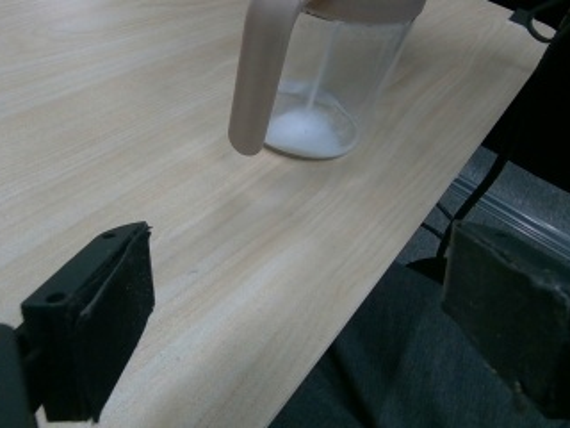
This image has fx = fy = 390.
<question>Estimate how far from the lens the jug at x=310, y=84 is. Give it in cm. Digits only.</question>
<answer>17.7</answer>
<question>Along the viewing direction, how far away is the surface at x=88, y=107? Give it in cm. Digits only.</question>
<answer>20.5</answer>
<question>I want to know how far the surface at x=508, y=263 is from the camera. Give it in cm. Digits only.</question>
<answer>7.8</answer>
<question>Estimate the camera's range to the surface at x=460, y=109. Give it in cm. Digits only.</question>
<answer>28.1</answer>
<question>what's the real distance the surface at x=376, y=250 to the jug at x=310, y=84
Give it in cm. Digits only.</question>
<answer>8.2</answer>
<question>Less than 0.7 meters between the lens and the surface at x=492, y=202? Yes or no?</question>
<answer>No.</answer>
